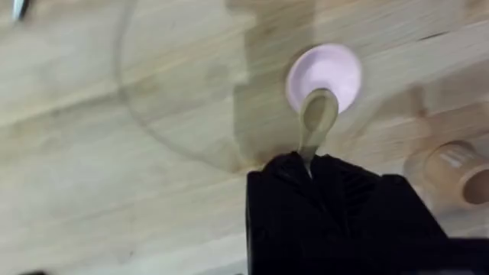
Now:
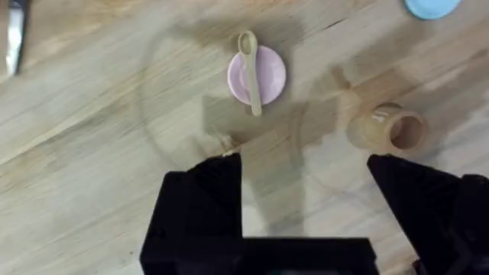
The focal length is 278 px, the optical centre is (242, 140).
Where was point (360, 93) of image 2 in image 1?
[433, 124]
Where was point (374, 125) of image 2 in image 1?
[441, 166]
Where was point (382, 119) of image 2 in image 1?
[457, 164]
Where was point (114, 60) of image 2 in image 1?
[150, 29]
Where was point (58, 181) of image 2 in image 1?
[58, 161]
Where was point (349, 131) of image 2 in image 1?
[408, 164]
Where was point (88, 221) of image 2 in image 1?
[88, 211]
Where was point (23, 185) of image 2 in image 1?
[14, 158]
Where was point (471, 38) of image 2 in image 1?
out of view
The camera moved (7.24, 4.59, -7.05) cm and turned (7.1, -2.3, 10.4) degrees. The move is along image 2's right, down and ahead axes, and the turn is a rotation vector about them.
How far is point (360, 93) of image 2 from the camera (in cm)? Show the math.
In image 1: (433, 124)
Lens distortion: small
With the camera's turn undone = (433, 124) rotated by (-7.1, 2.3, -10.4) degrees = (445, 122)
Parallax in x = 445 - 360 = 85 px
Pixels from centre = 445 - 242 = 203 px
Depth = (focal length * move right - pixels from centre * move ahead) / parallax = (278 * 7.24 - 203 * (-7.05)) / 85 = (2012.72 - (-1431.15)) / 85 = 3443.87 / 85 = 40.5 cm
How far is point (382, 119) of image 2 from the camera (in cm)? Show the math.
In image 1: (457, 164)
Lens distortion: small
With the camera's turn undone = (457, 164) rotated by (-7.1, 2.3, -10.4) degrees = (482, 158)
Parallax in x = 482 - 382 = 100 px
Pixels from centre = 482 - 242 = 240 px
Depth = (focal length * move right - pixels from centre * move ahead) / parallax = (278 * 7.24 - 240 * (-7.05)) / 100 = (2012.72 - (-1692)) / 100 = 3704.72 / 100 = 37.0 cm
